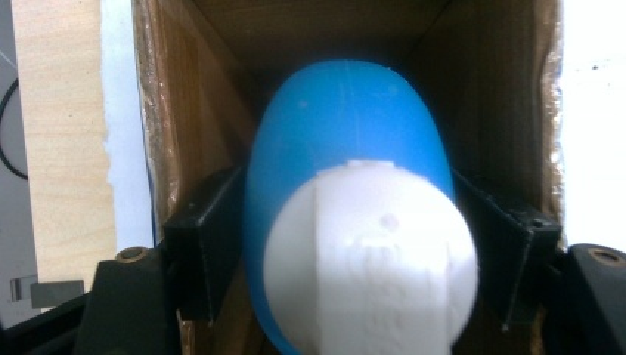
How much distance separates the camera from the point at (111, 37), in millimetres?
Somewhere near 234 mm.
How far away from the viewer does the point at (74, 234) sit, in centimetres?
Its depth is about 25.2 cm.
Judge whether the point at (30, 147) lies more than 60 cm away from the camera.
No
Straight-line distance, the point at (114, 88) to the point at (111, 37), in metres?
They're about 0.038 m apart.
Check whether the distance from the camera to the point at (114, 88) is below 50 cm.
Yes
